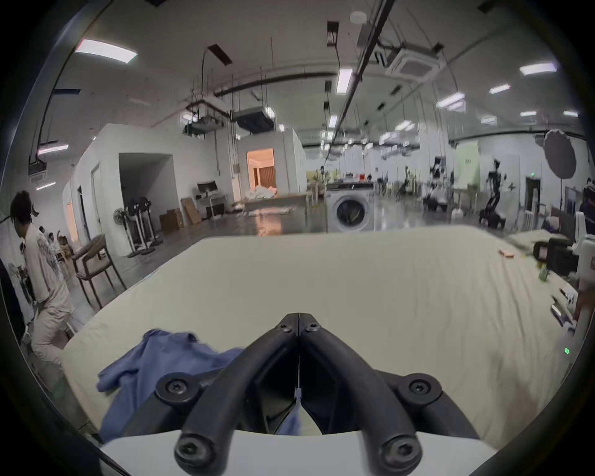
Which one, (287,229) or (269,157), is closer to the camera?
(287,229)

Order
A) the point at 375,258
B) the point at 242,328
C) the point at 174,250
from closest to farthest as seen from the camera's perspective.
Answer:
the point at 242,328 < the point at 375,258 < the point at 174,250

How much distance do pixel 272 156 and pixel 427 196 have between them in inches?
232.20

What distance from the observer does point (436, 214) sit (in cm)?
352.0

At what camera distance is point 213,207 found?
216.38 inches

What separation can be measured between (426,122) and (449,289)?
300.29 inches

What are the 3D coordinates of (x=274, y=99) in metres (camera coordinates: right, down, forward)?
(-1.107, -6.431, 6.376)

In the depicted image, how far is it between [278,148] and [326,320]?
6.965 m

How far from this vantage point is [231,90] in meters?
3.273

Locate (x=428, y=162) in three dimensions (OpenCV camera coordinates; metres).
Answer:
(5.017, -2.935, 5.108)

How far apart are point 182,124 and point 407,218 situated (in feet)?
25.002

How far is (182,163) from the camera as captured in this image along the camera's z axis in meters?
4.427

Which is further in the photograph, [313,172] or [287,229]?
[313,172]

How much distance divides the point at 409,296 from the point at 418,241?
0.481 metres

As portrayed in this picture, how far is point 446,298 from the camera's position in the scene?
0.353 metres

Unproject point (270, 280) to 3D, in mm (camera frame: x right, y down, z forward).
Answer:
(-92, 141, 573)

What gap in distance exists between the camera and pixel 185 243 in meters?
3.112

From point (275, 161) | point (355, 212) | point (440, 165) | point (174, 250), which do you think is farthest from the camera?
point (275, 161)

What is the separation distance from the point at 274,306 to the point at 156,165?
6.272 metres

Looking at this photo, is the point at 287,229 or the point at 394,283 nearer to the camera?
the point at 394,283

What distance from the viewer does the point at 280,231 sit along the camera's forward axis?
328.4 cm

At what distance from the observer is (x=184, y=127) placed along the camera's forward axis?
450.7cm

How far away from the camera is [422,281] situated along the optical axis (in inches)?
17.82
